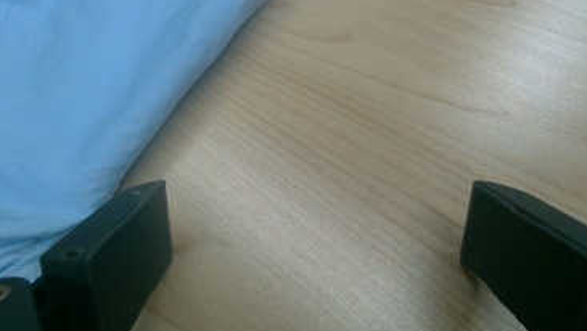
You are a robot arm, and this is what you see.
Question: Which is the more faraway one, the surface at column 560, row 240 or the surface at column 364, row 122?
Answer: the surface at column 364, row 122

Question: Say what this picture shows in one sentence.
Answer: An open gripper with two dark fingers is seen over a light wood-grain surface with blue cloth on the left.

Question: What's the z-distance of the surface at column 336, row 235 from the camera?
Answer: approximately 4.0 in

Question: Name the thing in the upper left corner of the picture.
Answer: It is a piece of light blue fabric.

Question: Quick one: depth of the cloth at column 68, row 85?
Answer: approximately 4.5 in

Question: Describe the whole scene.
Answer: A pale wood-grain surface fills most of the view, with light blue fabric lying across the upper left. Two dark gripper fingers reach in from the lower left and lower right, with an open gap between them. Light reflects softly off the surface toward the upper right.

